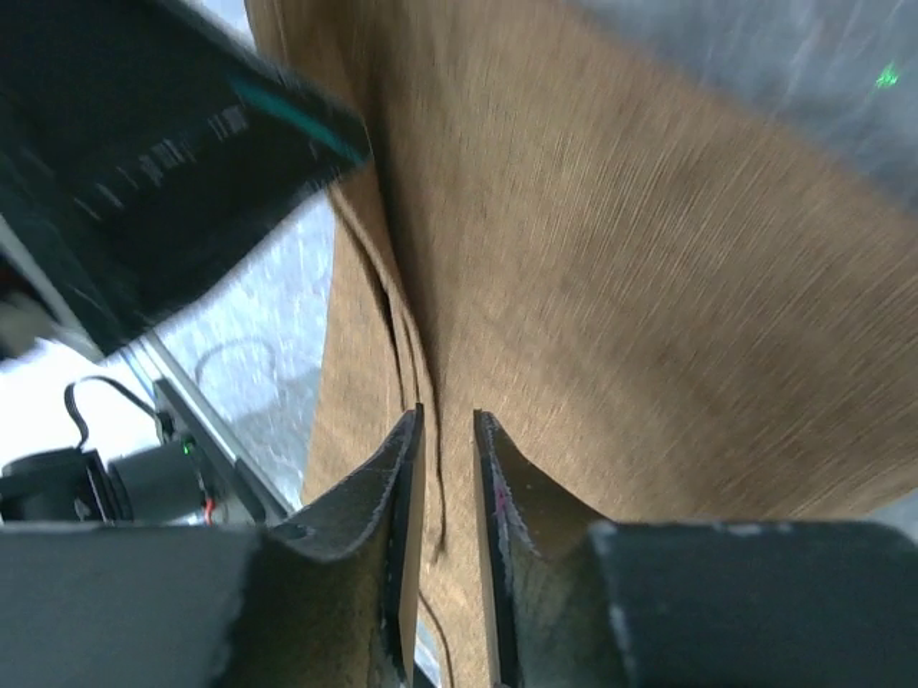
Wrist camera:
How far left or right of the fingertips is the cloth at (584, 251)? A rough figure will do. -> right: 4cm
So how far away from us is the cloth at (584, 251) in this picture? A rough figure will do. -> about 14cm
